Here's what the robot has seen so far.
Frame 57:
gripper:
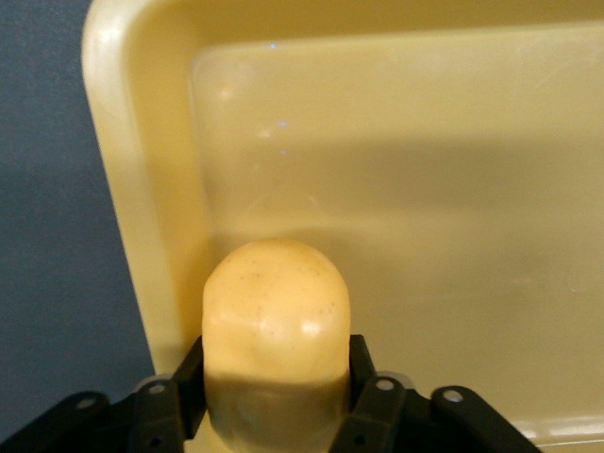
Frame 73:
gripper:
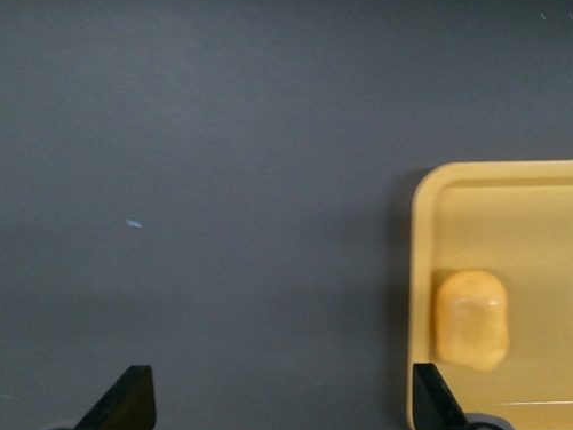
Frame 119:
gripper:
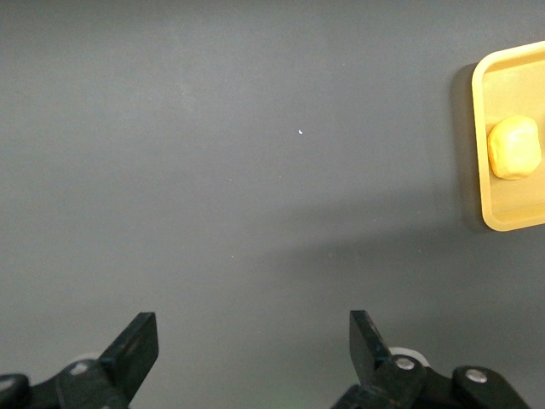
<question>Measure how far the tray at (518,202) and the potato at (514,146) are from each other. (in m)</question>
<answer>0.106</answer>
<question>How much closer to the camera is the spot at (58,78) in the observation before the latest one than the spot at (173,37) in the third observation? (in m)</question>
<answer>0.079</answer>
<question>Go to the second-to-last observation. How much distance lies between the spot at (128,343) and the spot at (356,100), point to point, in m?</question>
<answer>0.306</answer>
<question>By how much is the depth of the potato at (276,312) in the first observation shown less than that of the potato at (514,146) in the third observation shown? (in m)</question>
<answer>0.344</answer>
